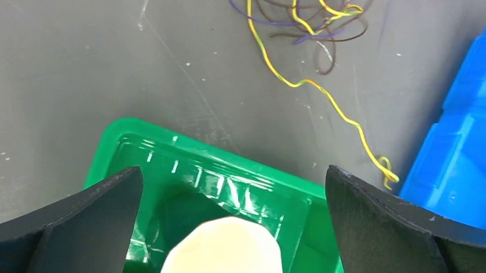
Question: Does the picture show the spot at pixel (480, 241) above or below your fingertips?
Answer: Below

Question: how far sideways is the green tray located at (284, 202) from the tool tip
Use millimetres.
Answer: Right: 58 mm

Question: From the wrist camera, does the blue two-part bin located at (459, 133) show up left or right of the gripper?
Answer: Right

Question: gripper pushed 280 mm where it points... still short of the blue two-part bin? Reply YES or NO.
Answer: NO

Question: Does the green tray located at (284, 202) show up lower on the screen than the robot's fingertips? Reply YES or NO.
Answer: YES

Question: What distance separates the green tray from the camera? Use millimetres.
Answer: About 345 mm

